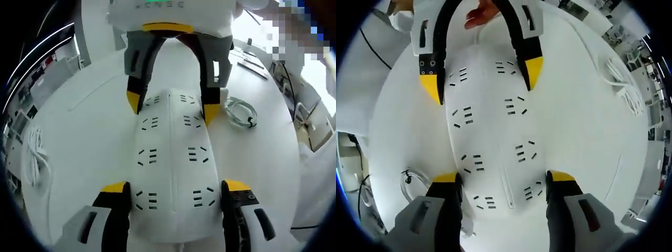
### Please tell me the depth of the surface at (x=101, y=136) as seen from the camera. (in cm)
around 16.0 cm

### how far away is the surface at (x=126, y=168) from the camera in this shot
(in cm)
around 13.0 cm

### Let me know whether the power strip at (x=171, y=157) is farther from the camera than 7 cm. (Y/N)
Y

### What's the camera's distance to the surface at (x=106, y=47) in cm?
around 164.6 cm

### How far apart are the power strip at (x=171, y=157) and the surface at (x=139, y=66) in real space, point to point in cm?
around 10.2 cm

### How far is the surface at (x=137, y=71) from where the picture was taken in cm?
around 10.9 cm

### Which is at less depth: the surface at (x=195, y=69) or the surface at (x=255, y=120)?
the surface at (x=255, y=120)

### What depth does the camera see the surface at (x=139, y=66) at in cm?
around 10.3 cm

